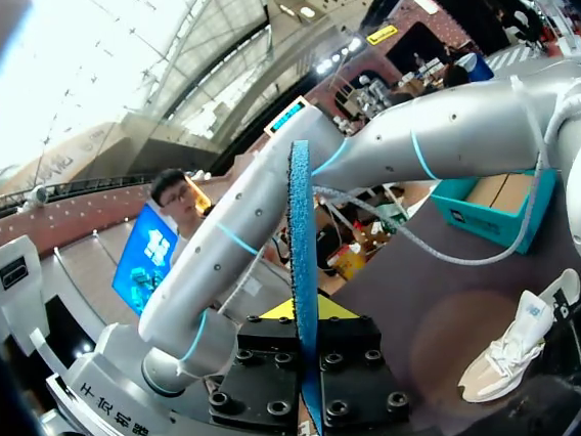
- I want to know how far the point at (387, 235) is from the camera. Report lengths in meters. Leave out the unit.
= 2.02
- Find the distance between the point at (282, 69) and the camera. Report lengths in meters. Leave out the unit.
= 5.47
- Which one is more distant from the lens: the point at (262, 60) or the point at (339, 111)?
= point at (339, 111)
